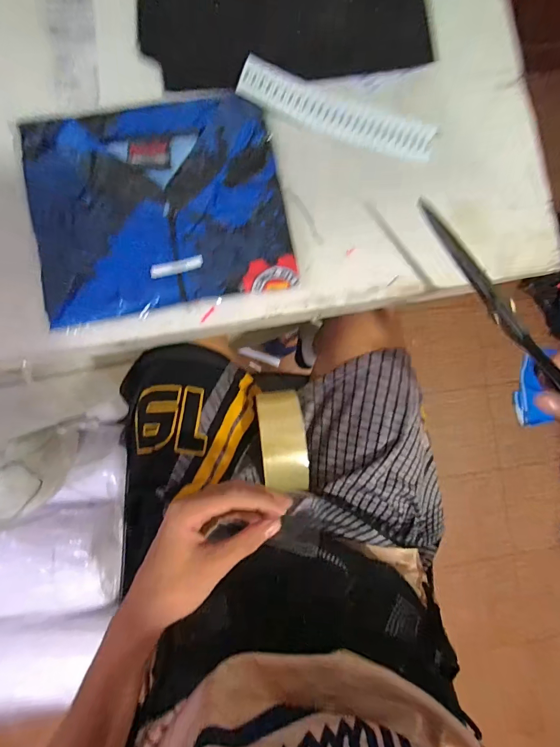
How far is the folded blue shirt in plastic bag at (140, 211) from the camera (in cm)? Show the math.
Opposite edges: (31, 225), (280, 184)
Physical size ≈ 23.4 cm
Apparent size = sqrt((280 - 31)^2 + (225 - 184)^2) = 252 px
Focal length ≈ 370 px
Distance = focal length * physical size / apparent size = 370 * 23.4 / 252 = 34.4 cm
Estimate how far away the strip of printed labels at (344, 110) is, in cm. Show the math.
Opposite edges: (239, 76), (431, 151)
Physical size ≈ 21.0 cm
Apparent size = sqrt((431 - 239)^2 + (151 - 76)^2) = 206 px
Distance = focal length * physical size / apparent size = 370 * 21.0 / 206 = 37.7 cm
